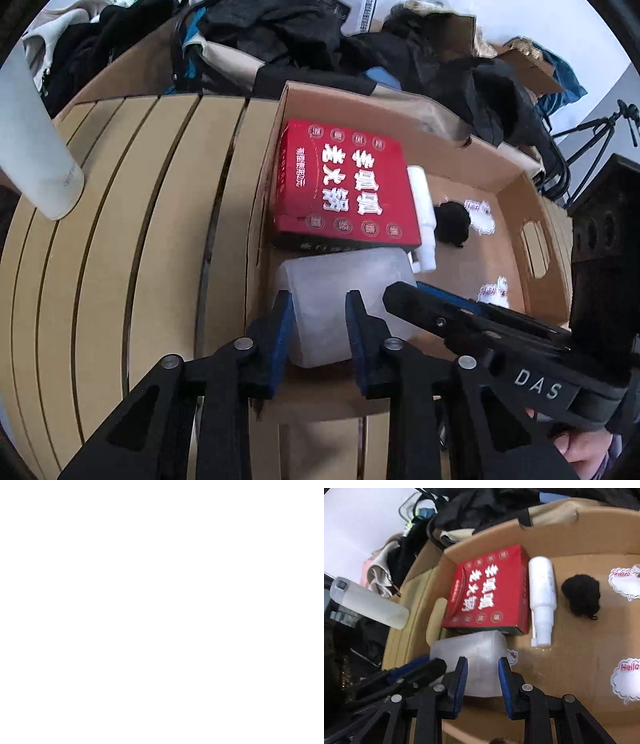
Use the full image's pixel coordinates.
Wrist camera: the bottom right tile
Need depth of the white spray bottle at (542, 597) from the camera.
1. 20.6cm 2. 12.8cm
2.

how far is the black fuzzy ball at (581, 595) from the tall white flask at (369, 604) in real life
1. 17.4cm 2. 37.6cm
2.

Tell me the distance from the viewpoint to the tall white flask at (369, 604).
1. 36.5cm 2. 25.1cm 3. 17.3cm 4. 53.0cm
2.

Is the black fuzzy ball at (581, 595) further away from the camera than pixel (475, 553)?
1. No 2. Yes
1.

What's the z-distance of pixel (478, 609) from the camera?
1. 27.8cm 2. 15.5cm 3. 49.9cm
2.

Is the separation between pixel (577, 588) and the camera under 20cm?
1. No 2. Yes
2.

